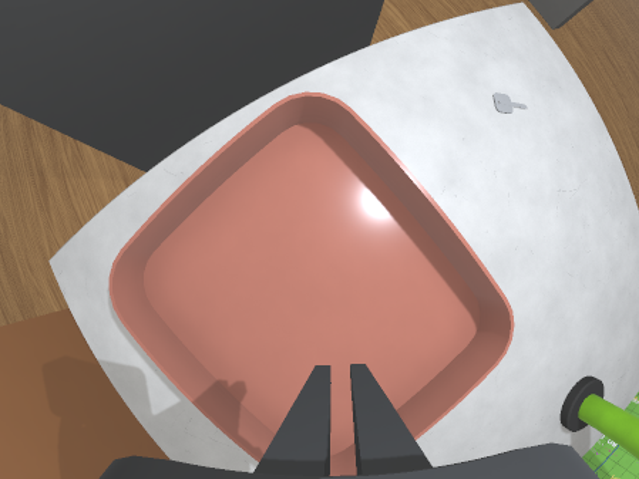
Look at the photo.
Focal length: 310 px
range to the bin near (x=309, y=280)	30 centimeters
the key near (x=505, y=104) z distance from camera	31 centimeters
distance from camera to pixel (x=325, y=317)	30 centimeters
